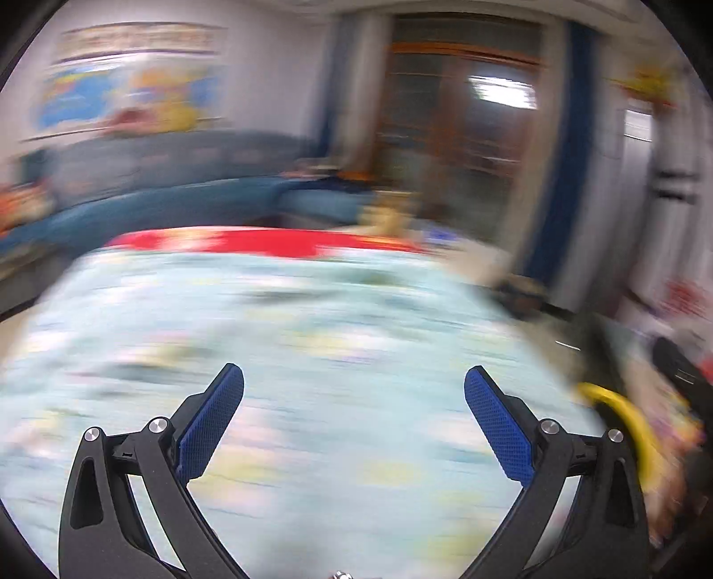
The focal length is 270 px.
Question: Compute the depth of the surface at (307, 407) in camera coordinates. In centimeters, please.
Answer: 23.3 centimeters

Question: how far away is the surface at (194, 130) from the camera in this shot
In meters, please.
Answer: 1.909 meters

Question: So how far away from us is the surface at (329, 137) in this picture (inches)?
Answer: 94.4 inches

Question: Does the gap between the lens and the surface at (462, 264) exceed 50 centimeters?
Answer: yes

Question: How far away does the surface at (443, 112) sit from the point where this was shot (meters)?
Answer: 2.047 meters

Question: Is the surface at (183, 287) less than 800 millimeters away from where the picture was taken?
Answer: yes

